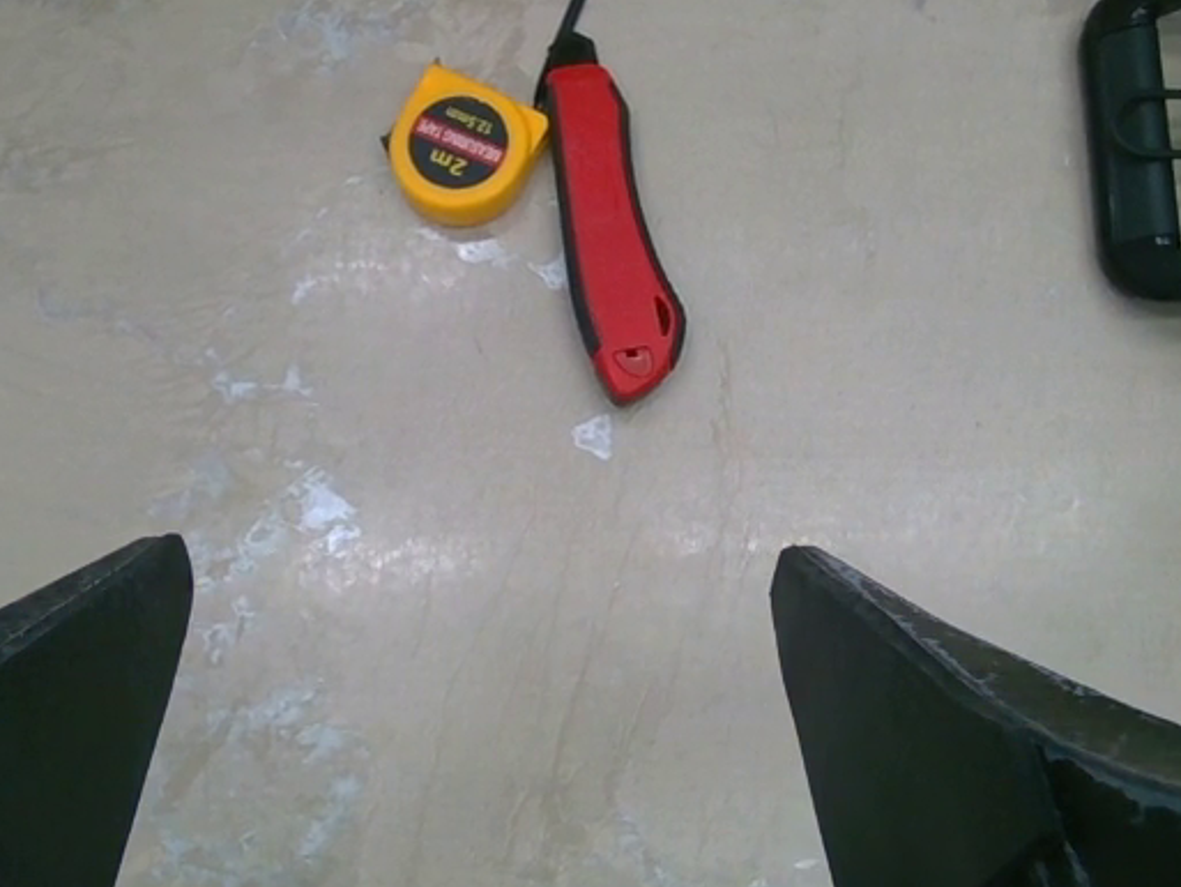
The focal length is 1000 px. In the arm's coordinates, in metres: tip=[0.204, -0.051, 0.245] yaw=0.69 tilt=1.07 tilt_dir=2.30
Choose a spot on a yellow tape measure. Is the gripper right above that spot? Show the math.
Yellow tape measure: pixel (463, 139)
Where the gripper would land: (545, 603)
Gap right in the image ~ -0.031 m
Gap up in the image ~ 0.180 m
Image right, in the arm's axes = (cos(yaw), sin(yaw)) = (cos(0.69), sin(0.69)) = (0.771, 0.637)
Image up, in the arm's axes = (-sin(yaw), cos(yaw)) = (-0.637, 0.771)
Move = gap right * image right + gap up * image up = -0.031 * (0.771, 0.637) + 0.180 * (-0.637, 0.771) = (-0.139, 0.119) m
Goal = tip + move = (0.204, -0.051) + (-0.139, 0.119) = (0.065, 0.068) m
Distance to move = sqrt((-0.139)**2 + 0.119**2) = 0.183 m
Lined up (within 0.02 m)? 0.183 >= 0.02, so no
